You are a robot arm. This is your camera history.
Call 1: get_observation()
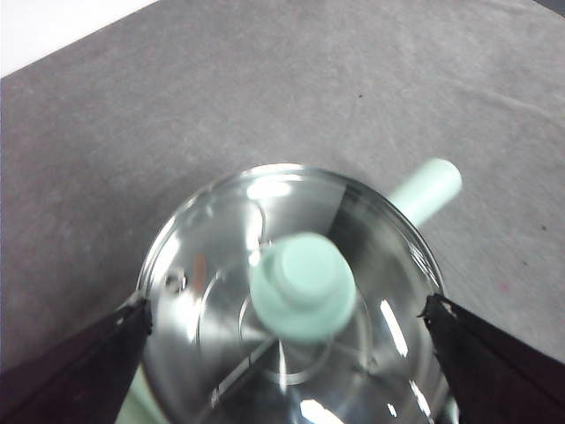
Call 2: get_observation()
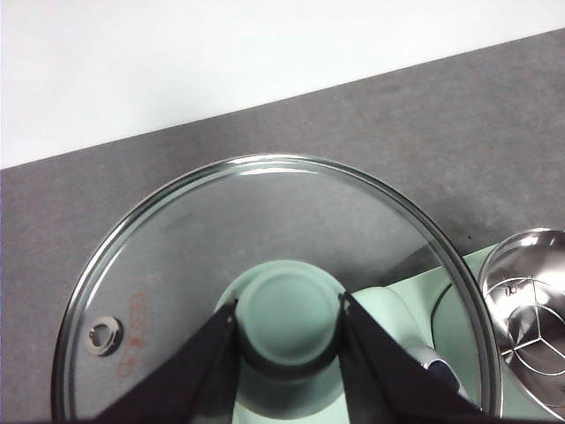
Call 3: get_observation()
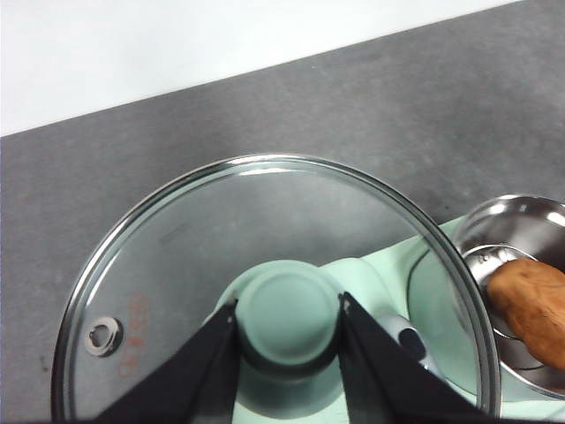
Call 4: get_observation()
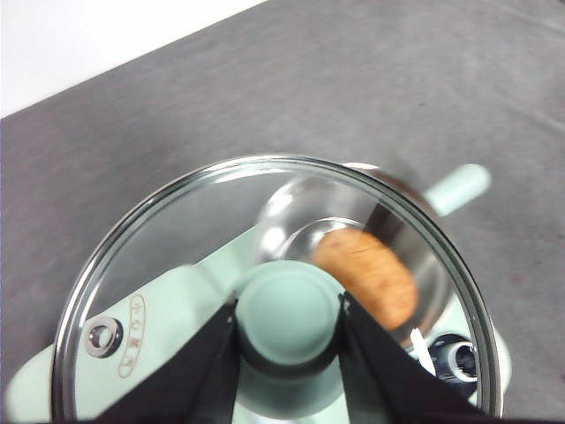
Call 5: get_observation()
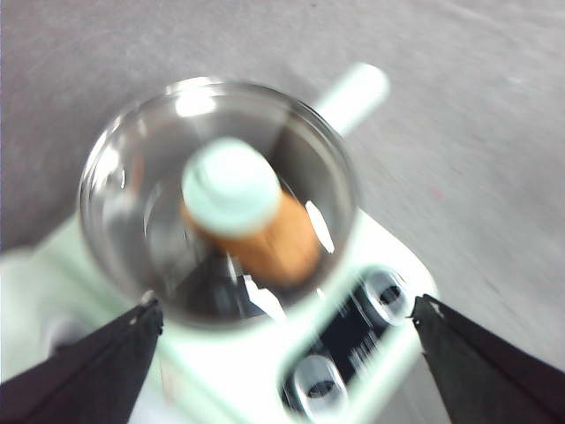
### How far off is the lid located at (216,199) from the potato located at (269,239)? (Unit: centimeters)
4.8 cm

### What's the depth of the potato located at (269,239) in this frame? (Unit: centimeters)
22.7 cm

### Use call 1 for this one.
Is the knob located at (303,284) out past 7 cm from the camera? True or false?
True

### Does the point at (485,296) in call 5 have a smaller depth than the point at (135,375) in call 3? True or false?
False

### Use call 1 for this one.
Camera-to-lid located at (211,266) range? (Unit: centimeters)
22.4 cm

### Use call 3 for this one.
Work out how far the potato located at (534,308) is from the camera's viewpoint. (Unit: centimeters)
30.6 cm

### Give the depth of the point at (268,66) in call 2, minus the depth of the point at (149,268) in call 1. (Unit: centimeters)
32.1 cm

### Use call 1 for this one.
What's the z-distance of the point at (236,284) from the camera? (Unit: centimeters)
22.8 cm

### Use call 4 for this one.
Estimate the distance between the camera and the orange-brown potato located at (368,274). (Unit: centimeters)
24.0 cm

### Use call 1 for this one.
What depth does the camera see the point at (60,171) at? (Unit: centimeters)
38.6 cm

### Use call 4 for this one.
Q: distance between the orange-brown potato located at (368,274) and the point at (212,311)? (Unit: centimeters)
9.5 cm

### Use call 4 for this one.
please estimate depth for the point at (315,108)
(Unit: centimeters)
54.0 cm

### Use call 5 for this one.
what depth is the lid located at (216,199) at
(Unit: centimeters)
19.2 cm

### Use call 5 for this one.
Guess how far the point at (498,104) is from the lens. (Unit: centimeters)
46.4 cm

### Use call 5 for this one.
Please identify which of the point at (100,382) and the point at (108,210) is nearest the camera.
The point at (100,382)

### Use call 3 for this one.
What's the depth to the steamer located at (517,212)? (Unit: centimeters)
33.4 cm

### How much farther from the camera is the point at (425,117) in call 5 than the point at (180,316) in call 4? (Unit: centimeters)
26.4 cm

